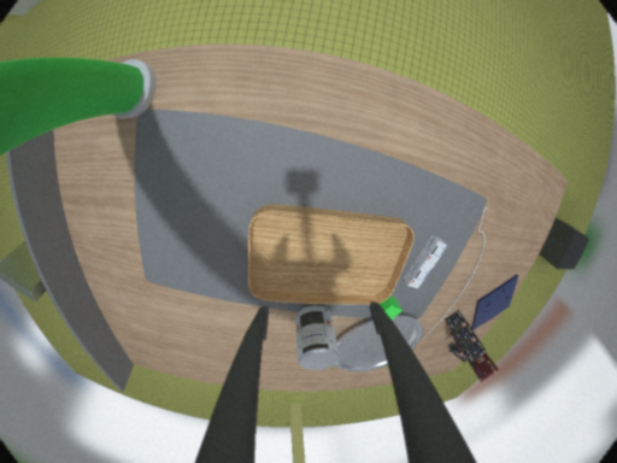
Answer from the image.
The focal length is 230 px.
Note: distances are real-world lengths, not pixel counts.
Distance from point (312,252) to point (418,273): 20.3 cm
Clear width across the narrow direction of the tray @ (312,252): 16.8 cm
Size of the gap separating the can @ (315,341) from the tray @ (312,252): 2.6 cm
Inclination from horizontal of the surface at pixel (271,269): 0°
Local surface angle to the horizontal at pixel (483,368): 66°
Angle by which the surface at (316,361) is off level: 0°
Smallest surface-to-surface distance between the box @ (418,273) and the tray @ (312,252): 2.8 cm
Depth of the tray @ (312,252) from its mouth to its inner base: 2.3 cm
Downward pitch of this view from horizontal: 62°
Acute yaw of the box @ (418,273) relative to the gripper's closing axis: 68°
